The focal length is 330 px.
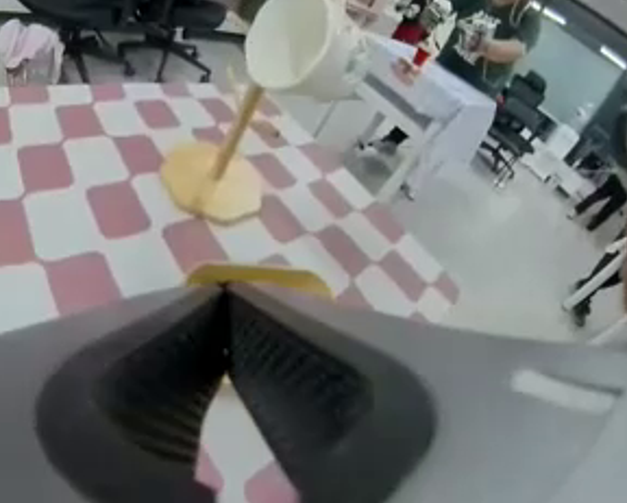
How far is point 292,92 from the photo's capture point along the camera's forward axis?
10.22 inches

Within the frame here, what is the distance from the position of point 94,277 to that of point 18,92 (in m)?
0.338

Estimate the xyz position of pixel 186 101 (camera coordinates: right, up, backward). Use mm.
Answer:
(-234, 275, -537)

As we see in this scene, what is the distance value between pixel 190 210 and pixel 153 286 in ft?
0.389

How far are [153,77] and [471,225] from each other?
2496 millimetres

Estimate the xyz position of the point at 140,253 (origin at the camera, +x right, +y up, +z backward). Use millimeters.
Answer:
(-186, -12, -337)

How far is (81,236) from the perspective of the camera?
302mm

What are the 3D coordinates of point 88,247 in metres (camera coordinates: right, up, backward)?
(-0.233, -0.010, -0.302)

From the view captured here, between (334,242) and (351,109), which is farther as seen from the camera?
(351,109)

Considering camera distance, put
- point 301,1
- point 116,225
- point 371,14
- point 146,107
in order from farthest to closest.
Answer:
point 371,14
point 146,107
point 116,225
point 301,1

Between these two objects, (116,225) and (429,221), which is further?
(429,221)

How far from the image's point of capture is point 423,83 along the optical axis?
1.228 m

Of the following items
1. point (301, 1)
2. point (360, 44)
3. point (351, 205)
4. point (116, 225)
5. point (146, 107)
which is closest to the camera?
point (301, 1)

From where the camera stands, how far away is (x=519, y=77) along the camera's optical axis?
3489 millimetres

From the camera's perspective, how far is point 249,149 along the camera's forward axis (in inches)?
21.79

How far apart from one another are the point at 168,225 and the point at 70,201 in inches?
4.83

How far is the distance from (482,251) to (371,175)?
3.189 ft

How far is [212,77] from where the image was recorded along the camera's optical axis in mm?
2023

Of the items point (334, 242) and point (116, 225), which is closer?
point (116, 225)

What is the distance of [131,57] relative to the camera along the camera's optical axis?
5.221ft

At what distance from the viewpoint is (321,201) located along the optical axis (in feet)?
1.870

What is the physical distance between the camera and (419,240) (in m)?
2.046

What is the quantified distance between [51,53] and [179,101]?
1.017m
